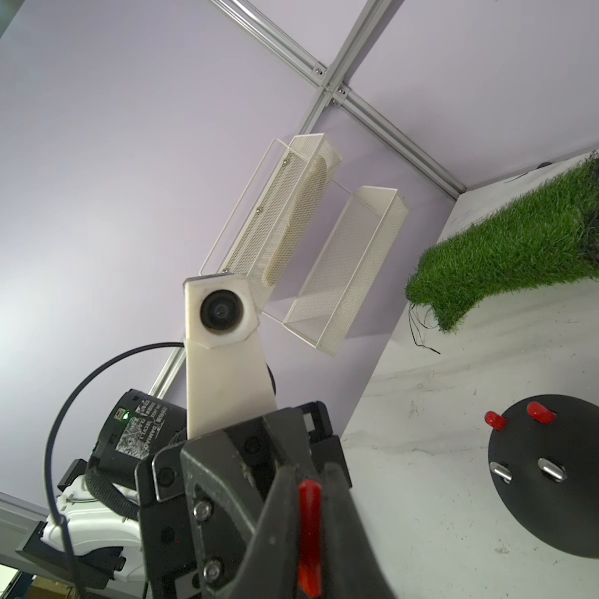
* **sideways alignment to the screw near <203, 508>:** 4 cm left
* **the screw near <203, 508> range from camera:** 14 cm
* **the screw near <203, 508> height off gripper centerline, wrist view:** 5 cm down
